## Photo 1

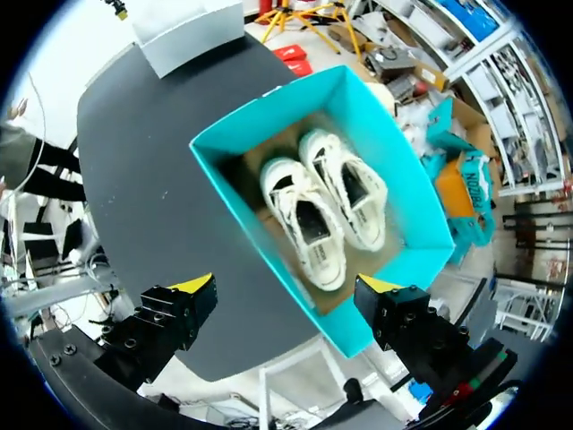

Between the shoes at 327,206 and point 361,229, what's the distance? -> Around 4.8 inches.
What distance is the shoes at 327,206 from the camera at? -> Around 11.4 inches.
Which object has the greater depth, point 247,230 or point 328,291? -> point 328,291
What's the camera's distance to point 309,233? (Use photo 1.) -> It's roughly 11.7 inches from the lens.
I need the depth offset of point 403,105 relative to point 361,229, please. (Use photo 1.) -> By about 28.2 inches.
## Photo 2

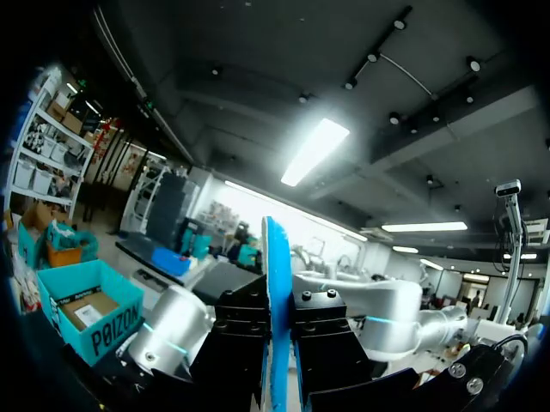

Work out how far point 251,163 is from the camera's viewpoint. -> Maybe 171.5 inches.
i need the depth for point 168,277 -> Roughly 48.4 inches from the viewpoint.
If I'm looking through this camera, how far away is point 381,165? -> Close to 87.0 inches.
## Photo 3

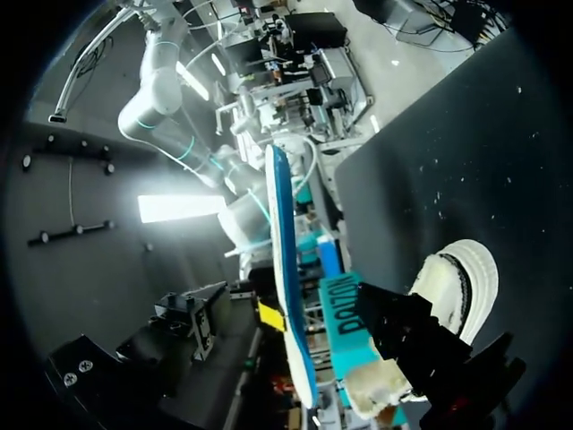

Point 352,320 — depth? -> It's about 16.0 inches away.
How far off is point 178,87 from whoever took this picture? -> Looks like 13.2 inches.
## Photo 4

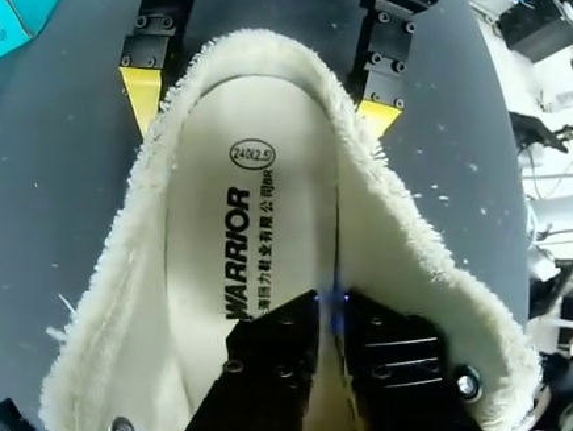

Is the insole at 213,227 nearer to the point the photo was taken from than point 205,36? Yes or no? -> yes
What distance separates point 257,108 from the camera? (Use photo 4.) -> It's about 4.0 inches away.
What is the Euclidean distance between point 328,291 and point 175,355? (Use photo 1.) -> About 17.3 inches.
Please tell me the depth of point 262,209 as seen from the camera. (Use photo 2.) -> Its depth is about 196.1 inches.
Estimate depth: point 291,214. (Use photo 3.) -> Estimated at 4.5 inches.
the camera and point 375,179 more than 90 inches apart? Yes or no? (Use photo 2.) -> yes
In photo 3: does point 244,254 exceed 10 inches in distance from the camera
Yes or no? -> yes
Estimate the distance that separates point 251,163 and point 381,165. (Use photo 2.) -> ~120.8 inches
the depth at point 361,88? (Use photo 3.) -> Point 361,88 sits about 53.2 inches away.
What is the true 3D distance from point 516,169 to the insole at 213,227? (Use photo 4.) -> 9.6 inches or so.
